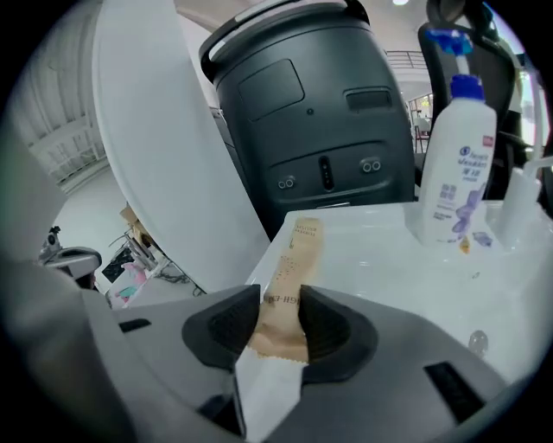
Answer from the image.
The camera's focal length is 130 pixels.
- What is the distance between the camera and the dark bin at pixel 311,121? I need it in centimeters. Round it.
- approx. 26 centimeters
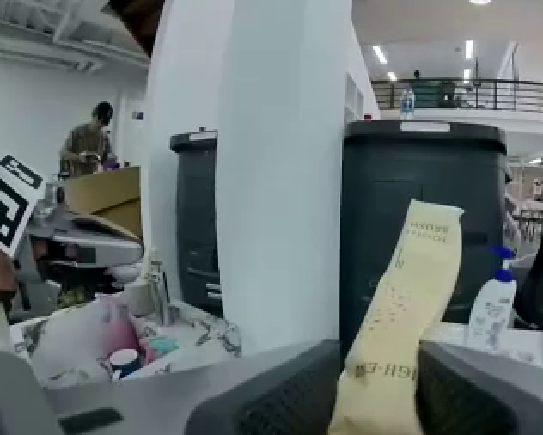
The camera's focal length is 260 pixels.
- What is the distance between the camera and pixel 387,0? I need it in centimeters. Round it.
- approx. 414 centimeters
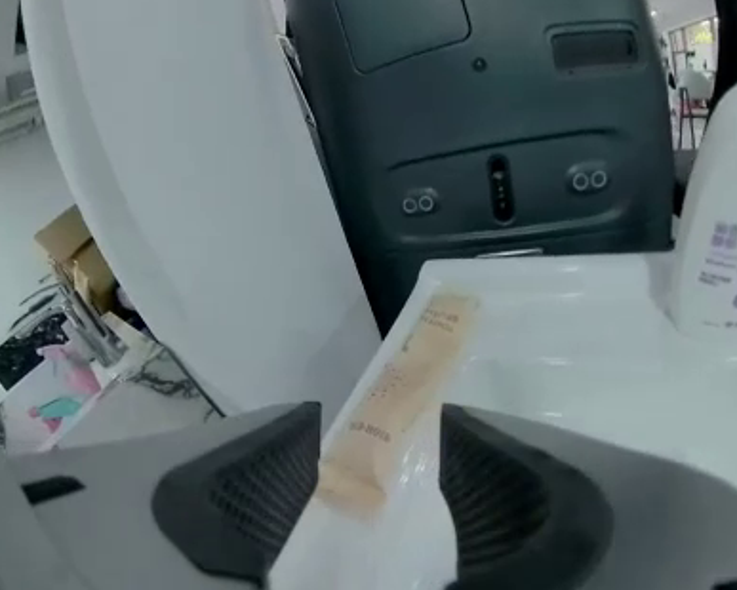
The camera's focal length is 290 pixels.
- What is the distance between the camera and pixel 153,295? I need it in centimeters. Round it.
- approx. 27 centimeters
